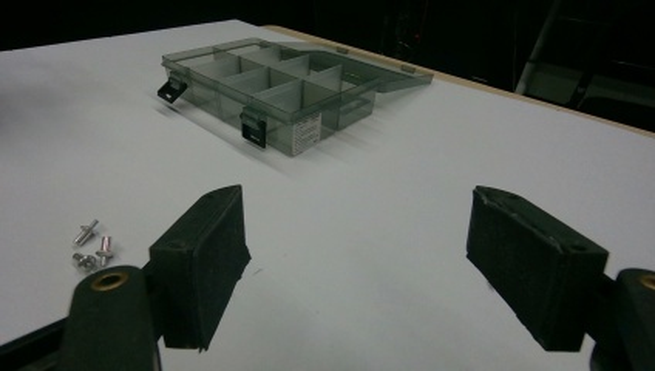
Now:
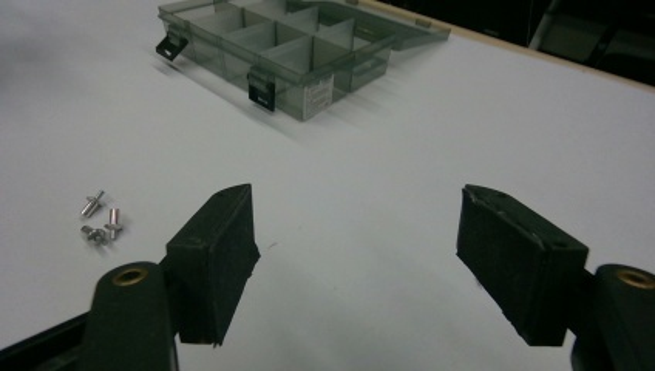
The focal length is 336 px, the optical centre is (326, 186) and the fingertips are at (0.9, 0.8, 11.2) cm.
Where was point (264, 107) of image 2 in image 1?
[256, 144]
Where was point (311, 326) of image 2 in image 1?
[293, 349]
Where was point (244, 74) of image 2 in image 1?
[238, 114]
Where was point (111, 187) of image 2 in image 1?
[105, 218]
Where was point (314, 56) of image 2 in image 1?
[304, 97]
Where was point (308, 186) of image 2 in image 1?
[295, 216]
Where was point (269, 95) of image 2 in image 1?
[260, 132]
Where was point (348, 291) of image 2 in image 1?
[332, 315]
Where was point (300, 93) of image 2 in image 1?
[290, 130]
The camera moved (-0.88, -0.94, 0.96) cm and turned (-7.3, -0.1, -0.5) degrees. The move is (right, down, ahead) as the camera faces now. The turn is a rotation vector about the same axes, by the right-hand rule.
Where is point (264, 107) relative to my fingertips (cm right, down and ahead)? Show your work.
In image 1: (256, 144)
Lens distortion: small
Without the rotation = (256, 144) rotated by (7.3, 0.1, 0.5) degrees = (255, 99)
Disparity in x = 255 - 264 = -9 px, too small to triangulate
Depth by eye ≈ 27.7 cm
Right of the camera = (x - centre x) · depth / focal length = (264 - 326) · 27.7 / 336 = -5.1 cm
Down from the camera = (y - centre y) · depth / focal length = (107 - 186) · 27.7 / 336 = -6.5 cm
Offset = (right, down, depth) - fingertips = (-5.1, -6.5, 27.7) - (0.9, 0.8, 11.2) = (-6.0, -7.3, 16.5) cm
Would closing now pinch that exact spot? no
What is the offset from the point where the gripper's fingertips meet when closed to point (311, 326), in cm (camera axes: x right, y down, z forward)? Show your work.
In image 1: (293, 349)
Lens distortion: small
Without the rotation = (293, 349) rotated by (7.3, 0.1, 0.5) degrees = (294, 299)
Disparity in y = 299 - 326 = -27 px
Pixels from centre = 299 - 186 = 113 px
Depth = (focal length · move down - pixels from centre · move ahead) / disparity = (336 · (-0.94) - 113 · 0.96) / (-27) = (-315.84 - 108.48) / (-27) = -424.32 / (-27) = 15.7 cm
Right of the camera = (x - centre x) · depth / focal length = (311 - 326) · 15.7 / 336 = -0.7 cm
Down from the camera = (y - centre y) · depth / focal length = (326 - 186) · 15.7 / 336 = 6.5 cm
Offset = (right, down, depth) - fingertips = (-0.7, 6.5, 15.7) - (0.9, 0.8, 11.2) = (-1.6, 5.7, 4.5) cm
Would closing now pinch that exact spot? no
